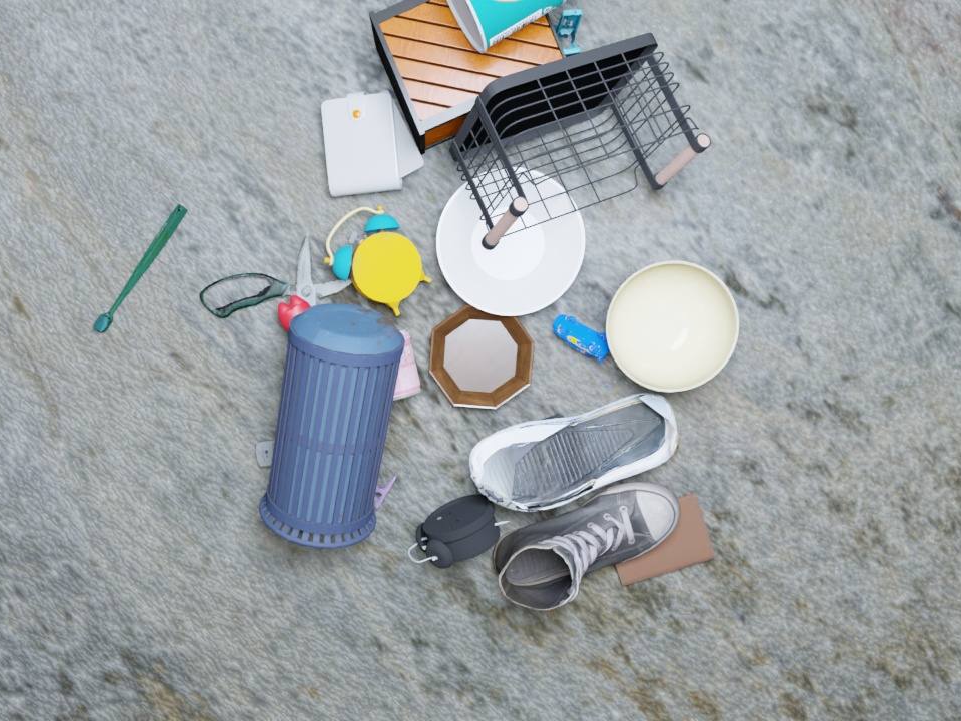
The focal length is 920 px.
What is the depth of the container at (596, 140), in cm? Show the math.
Edges: (467, 185), (689, 107)
Physical size across the line of sight ≈ 25.4 cm
Size in the image = √((689 − 467)² + (185 − 107)²) = 235 px
Depth = focal length × physical size ÷ size in the image = 920 × 25.4 ÷ 235 = 99.4 cm
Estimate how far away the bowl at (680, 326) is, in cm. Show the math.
Edges: (604, 326), (739, 326)
Physical size across the line of sight ≈ 15.9 cm
Size in the image = 739 − 604 = 135 px
Depth = focal length × physical size ÷ size in the image = 920 × 15.9 ÷ 135 = 108.4 cm
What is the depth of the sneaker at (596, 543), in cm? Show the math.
Edges: (498, 584), (678, 502)
Physical size across the line of sight ≈ 23.2 cm
Size in the image = √((678 − 498)² + (584 − 502)²) = 198 px
Depth = focal length × physical size ÷ size in the image = 920 × 23.2 ÷ 198 = 107.8 cm
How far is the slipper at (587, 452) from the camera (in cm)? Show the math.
Edges: (473, 482), (678, 432)
Physical size across the line of sight ≈ 25.5 cm
Size in the image = √((678 − 473)² + (482 − 432)²) = 211 px
Depth = focal length × physical size ÷ size in the image = 920 × 25.5 ÷ 211 = 111.2 cm
